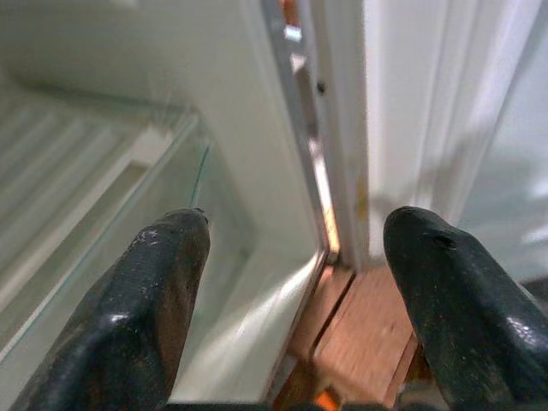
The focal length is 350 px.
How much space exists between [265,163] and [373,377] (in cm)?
27.6

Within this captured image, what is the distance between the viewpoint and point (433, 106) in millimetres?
237

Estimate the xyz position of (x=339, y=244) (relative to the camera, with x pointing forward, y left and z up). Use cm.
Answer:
(40.5, -7.3, -4.6)

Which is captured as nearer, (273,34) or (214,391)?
(273,34)

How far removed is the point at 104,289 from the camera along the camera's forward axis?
0.061 meters

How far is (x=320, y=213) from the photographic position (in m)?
0.367

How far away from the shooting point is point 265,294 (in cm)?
43.3

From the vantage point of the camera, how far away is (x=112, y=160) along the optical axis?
277mm

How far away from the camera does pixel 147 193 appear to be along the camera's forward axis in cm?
28.7

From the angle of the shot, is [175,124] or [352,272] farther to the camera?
[352,272]

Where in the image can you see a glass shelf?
[146,197]

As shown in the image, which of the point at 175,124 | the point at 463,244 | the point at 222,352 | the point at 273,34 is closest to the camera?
the point at 463,244

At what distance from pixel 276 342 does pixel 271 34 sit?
1.062 feet

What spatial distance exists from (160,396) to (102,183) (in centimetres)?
22.9

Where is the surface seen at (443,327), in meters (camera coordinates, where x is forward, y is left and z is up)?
(0.072, -0.035, -0.026)

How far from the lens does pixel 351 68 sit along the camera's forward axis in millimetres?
217

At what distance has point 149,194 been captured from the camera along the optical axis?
288 millimetres

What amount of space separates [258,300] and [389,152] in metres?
0.247
